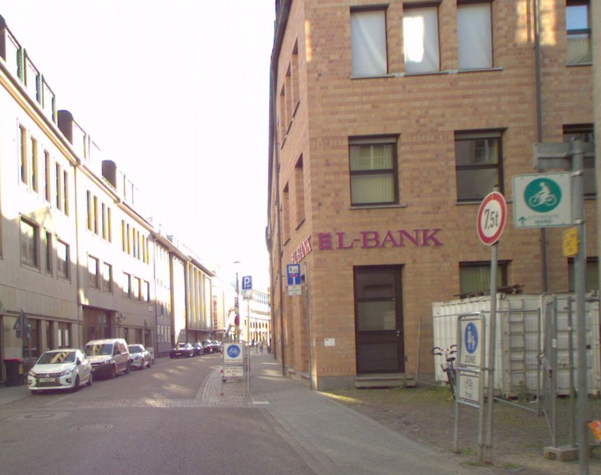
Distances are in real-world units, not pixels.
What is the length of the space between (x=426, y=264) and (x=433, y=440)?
29.6 feet

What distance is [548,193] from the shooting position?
4.84 meters

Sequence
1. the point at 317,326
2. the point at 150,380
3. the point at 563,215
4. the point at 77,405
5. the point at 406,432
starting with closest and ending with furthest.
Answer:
the point at 563,215 < the point at 406,432 < the point at 77,405 < the point at 317,326 < the point at 150,380

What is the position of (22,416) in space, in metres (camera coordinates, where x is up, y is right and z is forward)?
(-3.70, -5.95, 10.06)

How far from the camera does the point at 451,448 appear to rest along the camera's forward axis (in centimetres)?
731

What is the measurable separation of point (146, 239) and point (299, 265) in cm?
3163

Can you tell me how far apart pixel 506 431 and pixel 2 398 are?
13779 mm

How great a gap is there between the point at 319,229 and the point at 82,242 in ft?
62.9

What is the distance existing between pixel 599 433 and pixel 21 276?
2116 centimetres

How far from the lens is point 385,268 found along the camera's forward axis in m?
16.8

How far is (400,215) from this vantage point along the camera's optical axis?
16774 millimetres

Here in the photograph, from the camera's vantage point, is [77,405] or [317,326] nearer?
[77,405]

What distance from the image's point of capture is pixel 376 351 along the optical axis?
639 inches

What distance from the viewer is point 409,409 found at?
11.0 meters

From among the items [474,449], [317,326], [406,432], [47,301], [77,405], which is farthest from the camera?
[47,301]

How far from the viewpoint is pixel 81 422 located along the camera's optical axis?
9.04m

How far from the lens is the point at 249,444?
7.48 meters

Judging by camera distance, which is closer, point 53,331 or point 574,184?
point 574,184

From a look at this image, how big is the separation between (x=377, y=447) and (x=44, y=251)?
21.0m

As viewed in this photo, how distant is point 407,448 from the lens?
24.4 feet

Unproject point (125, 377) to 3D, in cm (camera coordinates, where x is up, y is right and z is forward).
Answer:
(-583, -745, 2131)

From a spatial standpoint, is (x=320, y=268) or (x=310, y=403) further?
(x=320, y=268)

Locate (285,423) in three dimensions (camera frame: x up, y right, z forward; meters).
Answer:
(-3.35, -0.26, 9.60)
